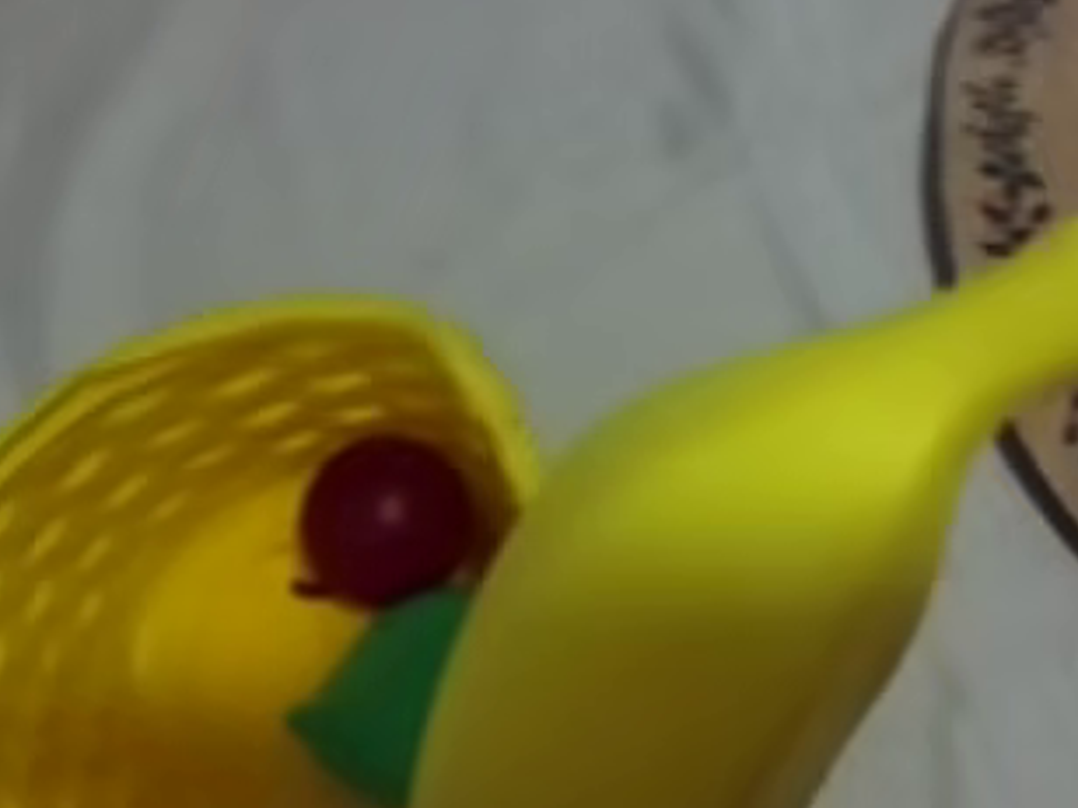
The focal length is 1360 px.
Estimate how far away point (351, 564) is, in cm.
38.5
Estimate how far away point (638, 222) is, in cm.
42.6
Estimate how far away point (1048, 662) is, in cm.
37.7
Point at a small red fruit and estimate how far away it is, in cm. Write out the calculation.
Position in the image: (390, 512)
Edges: (299, 518), (488, 528)
Size in the image = √((488 - 299)² + (528 - 518)²) = 189 px
Real size ≈ 5.6 cm
Depth = focal length · real size / size in the image = 1360 · 5.6 / 189 = 40.3 cm
